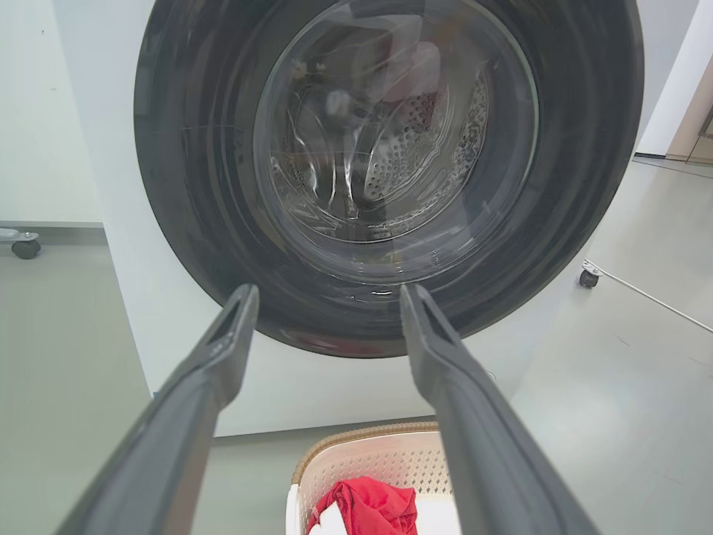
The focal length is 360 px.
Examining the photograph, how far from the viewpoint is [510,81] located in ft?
1.270

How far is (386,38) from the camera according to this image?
0.351m

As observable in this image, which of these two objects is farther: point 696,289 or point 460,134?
point 696,289

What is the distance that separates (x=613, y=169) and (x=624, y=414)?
625mm

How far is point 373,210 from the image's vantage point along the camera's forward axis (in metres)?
0.450

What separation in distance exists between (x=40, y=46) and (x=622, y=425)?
1.417 metres

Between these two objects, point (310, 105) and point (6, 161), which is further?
point (6, 161)

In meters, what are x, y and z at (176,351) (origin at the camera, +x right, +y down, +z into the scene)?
(-0.262, 0.123, 0.504)

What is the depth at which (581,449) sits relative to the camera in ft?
2.246

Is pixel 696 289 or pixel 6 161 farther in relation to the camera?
pixel 696 289

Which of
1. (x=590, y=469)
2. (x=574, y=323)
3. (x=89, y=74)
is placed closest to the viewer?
(x=89, y=74)

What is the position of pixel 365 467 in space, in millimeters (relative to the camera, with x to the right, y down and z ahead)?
(14, 280, 494)

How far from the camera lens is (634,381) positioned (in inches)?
34.27

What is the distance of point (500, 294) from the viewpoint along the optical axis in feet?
1.548

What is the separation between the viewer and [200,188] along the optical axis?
13.76 inches

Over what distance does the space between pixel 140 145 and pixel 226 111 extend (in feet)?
0.271

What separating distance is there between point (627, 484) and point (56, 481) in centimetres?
91.1

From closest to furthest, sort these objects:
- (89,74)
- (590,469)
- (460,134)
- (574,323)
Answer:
1. (89,74)
2. (460,134)
3. (590,469)
4. (574,323)

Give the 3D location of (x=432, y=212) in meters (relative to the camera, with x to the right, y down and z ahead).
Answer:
(0.093, -0.066, 0.459)

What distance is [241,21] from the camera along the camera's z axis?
0.287 meters

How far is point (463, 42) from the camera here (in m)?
0.362

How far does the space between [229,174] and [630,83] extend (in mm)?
400

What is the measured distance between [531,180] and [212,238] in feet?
1.173
